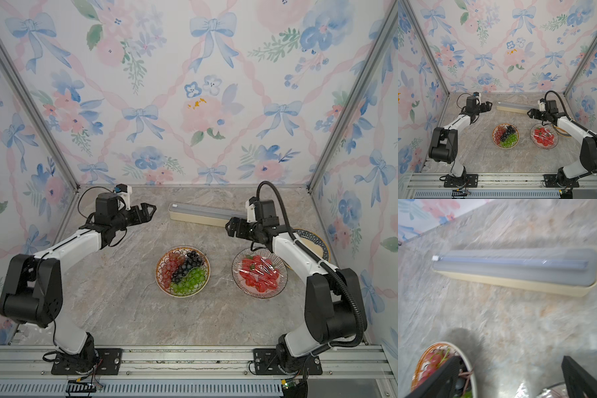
Query: How far do the fingertips need to slide left or right to match up with the box at x=515, y=268? Answer in a sentence.
Result: With respect to the gripper tips, the lateral displacement of the box at x=515, y=268 is 3 millimeters right.
Query: How far do you have to raise or lower the gripper, in its own frame, to point straight at the box at x=515, y=268? Answer in a sentence.
Result: The gripper's vertical error to the box at x=515, y=268, expressed in its own frame, is 45 millimeters up.
Query: How far should I advance the hand so its fingertips are level with the box at x=515, y=268? Answer in a sentence.
Result: The gripper's remaining advance to be level with the box at x=515, y=268 is 134 millimeters.
